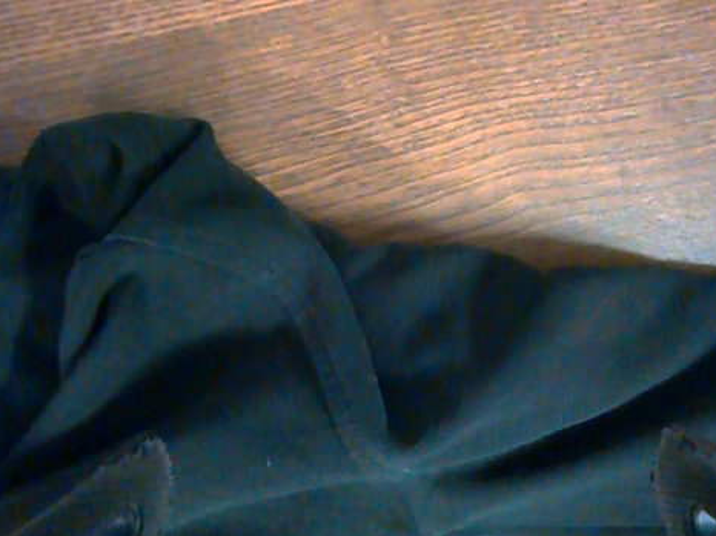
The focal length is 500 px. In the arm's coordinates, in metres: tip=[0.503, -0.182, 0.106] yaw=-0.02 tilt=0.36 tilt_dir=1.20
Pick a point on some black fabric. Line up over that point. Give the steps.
Black fabric: pixel (231, 354)
Spot straight below the gripper: (382, 336)
Offset right in the image ≈ -0.050 m
Offset up in the image ≈ 0.001 m
Image right, in the arm's axes = (cos(yaw), sin(yaw)) = (cos(-0.02), sin(-0.02)) = (1.000, -0.020)
Image up, in the arm's axes = (-sin(yaw), cos(yaw)) = (0.020, 1.000)
Move = offset right · image right + offset up · image up = -0.050 · (1.000, -0.020) + 0.001 · (0.020, 1.000) = (-0.050, 0.002) m
New position = tip + move = (0.503, -0.182) + (-0.050, 0.002) = (0.453, -0.180) m
Distance to move = √((-0.050)² + 0.002²) = 0.050 m
Already lined up (within 0.02 m)? 0.050 ≥ 0.02, so no
